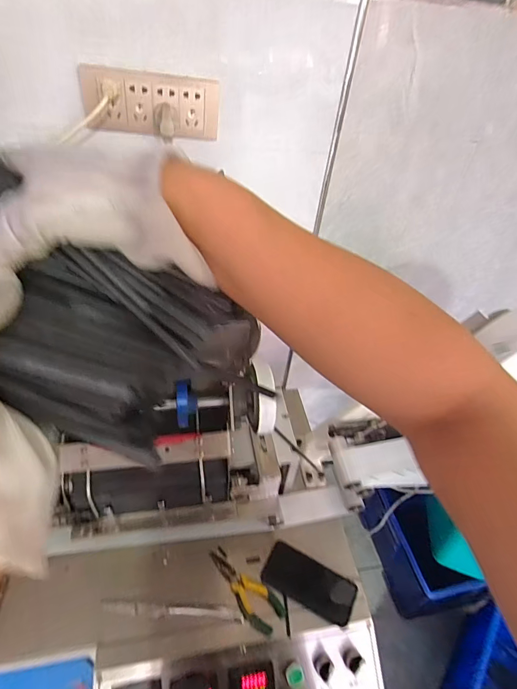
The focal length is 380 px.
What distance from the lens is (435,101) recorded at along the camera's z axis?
28.87 inches

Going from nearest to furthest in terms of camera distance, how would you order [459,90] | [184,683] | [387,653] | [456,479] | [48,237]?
[48,237] < [456,479] < [184,683] < [459,90] < [387,653]

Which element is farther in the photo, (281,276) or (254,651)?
(254,651)

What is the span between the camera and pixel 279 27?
0.53 metres

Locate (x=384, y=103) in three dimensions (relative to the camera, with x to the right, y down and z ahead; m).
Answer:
(0.235, -0.452, 0.714)

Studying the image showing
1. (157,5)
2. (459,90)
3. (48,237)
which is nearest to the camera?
(48,237)

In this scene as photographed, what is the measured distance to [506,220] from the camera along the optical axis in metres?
0.93

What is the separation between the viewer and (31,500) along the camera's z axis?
6.69 inches

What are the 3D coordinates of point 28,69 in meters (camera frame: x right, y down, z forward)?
(-0.320, -0.383, 0.532)

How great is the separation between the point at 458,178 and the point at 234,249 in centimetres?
86.1

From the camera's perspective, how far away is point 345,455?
2.266ft

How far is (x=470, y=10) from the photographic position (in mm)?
640

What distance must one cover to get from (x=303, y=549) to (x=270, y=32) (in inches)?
33.37

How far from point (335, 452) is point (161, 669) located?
0.43 meters

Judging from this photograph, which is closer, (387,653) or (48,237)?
(48,237)

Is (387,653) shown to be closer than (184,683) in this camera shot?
No

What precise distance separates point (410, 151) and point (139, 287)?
789 millimetres

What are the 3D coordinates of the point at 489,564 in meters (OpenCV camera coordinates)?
(0.107, 0.102, 0.176)

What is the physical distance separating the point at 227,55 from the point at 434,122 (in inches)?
17.61

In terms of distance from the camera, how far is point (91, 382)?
18.1 centimetres

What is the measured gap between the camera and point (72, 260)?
0.19m

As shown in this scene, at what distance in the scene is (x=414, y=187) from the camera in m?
0.84

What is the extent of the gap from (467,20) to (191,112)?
19.62 inches
